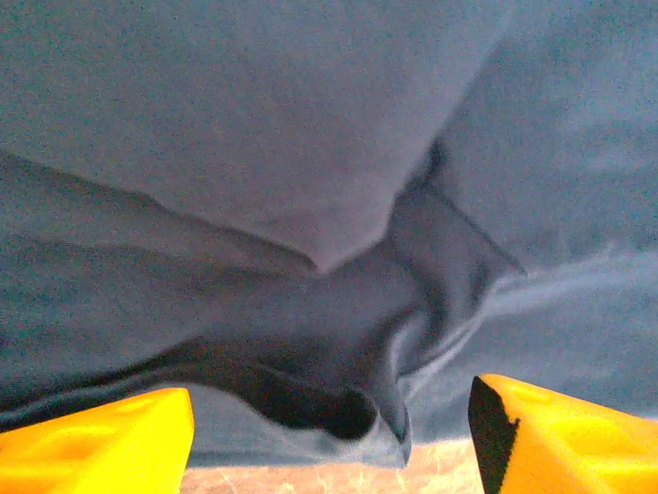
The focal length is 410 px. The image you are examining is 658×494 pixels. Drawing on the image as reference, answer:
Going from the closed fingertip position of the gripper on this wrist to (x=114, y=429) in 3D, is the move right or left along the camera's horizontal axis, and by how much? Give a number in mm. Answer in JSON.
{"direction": "left", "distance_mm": 38}

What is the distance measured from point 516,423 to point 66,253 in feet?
0.46

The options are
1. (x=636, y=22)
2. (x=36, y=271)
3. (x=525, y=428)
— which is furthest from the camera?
(x=636, y=22)

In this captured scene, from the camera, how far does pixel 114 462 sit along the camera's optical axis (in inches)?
2.46

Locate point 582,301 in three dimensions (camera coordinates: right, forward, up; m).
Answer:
(0.115, 0.179, -0.024)

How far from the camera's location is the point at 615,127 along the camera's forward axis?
0.16 metres

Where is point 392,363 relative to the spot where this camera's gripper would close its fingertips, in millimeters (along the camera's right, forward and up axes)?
(25, 60, -9)

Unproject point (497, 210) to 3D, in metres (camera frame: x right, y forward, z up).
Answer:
(0.069, 0.162, 0.015)

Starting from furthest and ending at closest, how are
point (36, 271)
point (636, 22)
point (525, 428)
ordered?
point (636, 22), point (36, 271), point (525, 428)

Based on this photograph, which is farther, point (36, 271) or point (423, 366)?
point (423, 366)

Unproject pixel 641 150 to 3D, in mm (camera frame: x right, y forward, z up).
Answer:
(133, 169, 41)

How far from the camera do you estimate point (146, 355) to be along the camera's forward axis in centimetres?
14.0

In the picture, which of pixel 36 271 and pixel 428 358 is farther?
pixel 428 358

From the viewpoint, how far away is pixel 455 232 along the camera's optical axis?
0.525 ft

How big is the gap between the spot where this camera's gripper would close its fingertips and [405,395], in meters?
0.09

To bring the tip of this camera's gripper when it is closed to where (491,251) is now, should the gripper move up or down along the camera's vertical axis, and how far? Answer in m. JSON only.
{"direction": "up", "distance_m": 0.033}

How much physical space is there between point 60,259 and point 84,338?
2.8cm

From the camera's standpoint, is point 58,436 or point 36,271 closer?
point 58,436

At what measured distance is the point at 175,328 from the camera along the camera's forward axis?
142mm

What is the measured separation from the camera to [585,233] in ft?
0.56

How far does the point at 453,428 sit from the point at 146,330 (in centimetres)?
13.6

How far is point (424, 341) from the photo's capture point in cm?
16.2

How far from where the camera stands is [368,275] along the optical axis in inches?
6.08

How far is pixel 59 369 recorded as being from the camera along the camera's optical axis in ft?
0.45

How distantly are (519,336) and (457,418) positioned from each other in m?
0.05

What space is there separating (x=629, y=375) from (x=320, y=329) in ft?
0.51

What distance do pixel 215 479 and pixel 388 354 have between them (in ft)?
0.29
